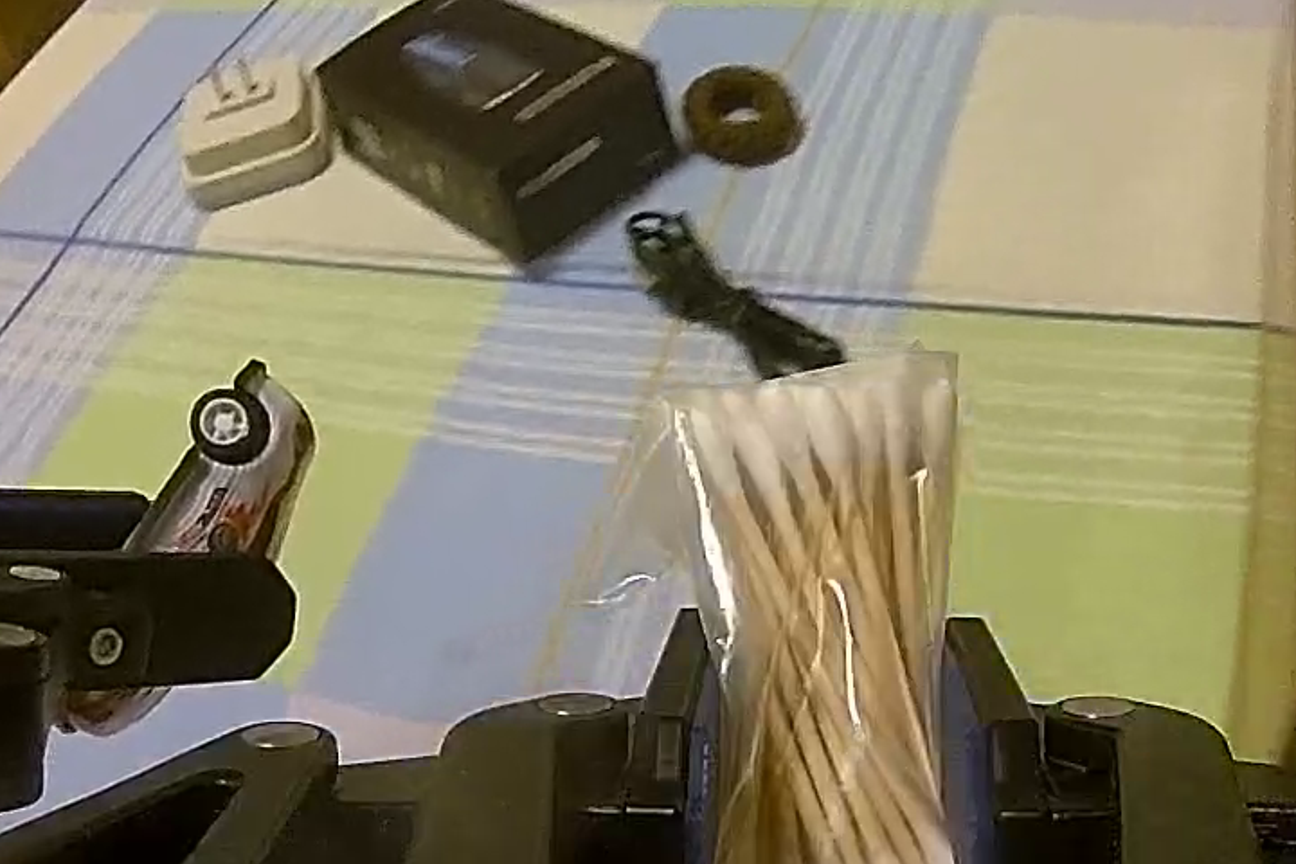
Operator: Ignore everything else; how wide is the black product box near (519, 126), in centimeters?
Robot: 8.6 centimeters
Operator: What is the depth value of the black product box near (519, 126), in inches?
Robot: 18.0 inches
